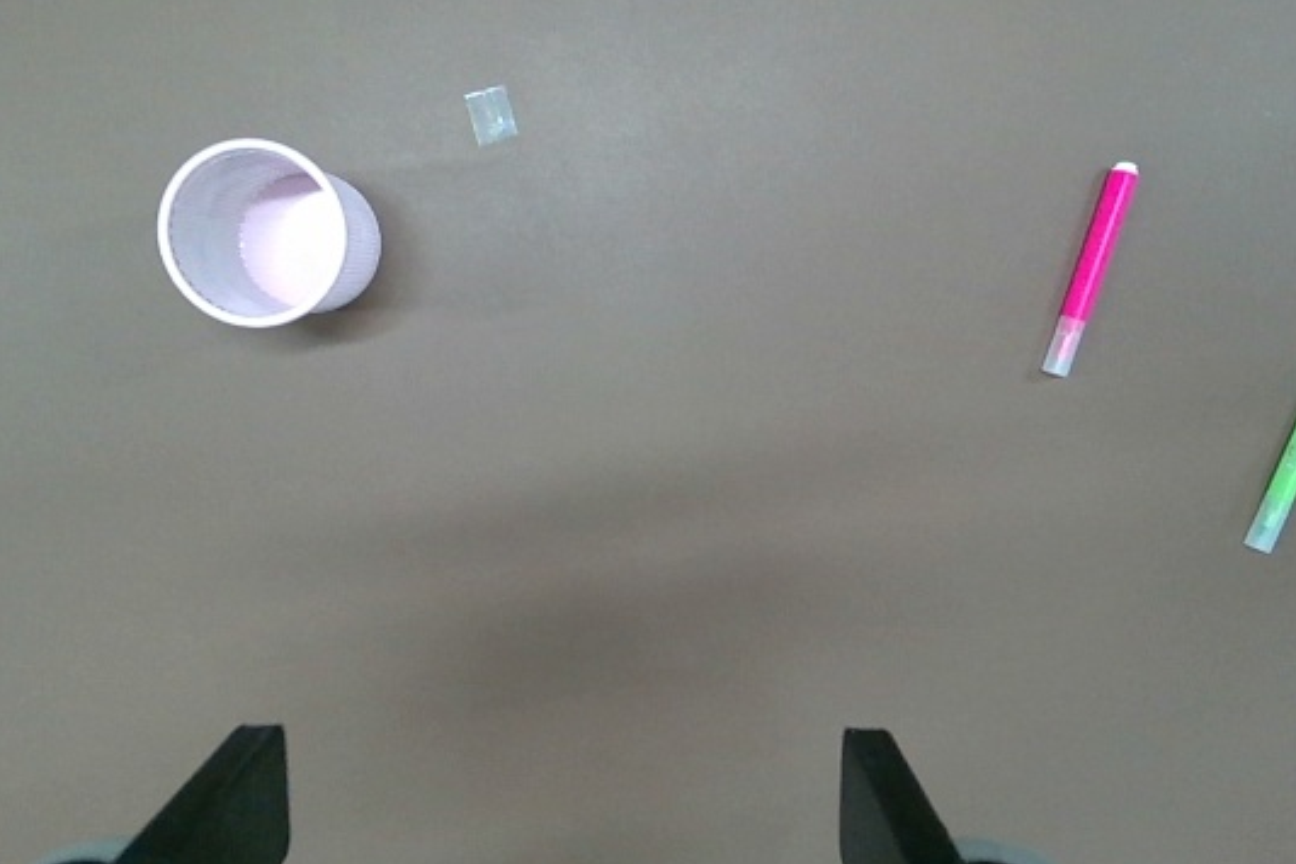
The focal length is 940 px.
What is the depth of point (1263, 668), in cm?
60.7
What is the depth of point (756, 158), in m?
0.54
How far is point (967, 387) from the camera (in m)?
0.57
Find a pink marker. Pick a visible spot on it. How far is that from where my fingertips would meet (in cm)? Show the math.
Where the fingertips would meet: pixel (567, 749), depth ≈ 16.4 cm
Pink marker: pixel (1117, 195), depth ≈ 54.9 cm
Forward = object depth - fingertip depth = 54.9 - 16.4 = 38.5 cm
Right of the fingertips ≈ 29.9 cm
Down from the fingertips ≈ -17.9 cm
Total distance = √(forward² + right² + down²) = √(38.5² + 29.9² + (-17.9)²) = 51.9 cm
